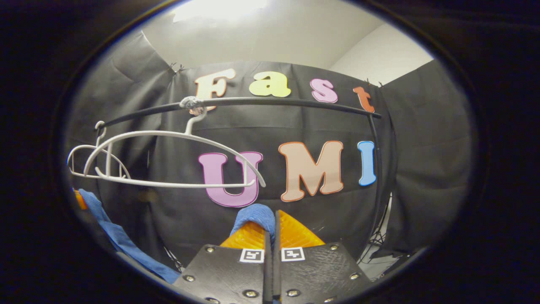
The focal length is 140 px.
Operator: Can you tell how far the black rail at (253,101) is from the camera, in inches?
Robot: 9.4 in
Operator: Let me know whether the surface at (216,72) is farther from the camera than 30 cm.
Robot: Yes
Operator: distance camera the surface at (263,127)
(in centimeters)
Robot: 62.6 cm
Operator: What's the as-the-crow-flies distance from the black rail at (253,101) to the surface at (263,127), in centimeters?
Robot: 38.8 cm
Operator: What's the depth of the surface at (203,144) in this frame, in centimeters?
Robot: 59.7 cm
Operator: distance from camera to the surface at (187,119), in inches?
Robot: 21.9 in
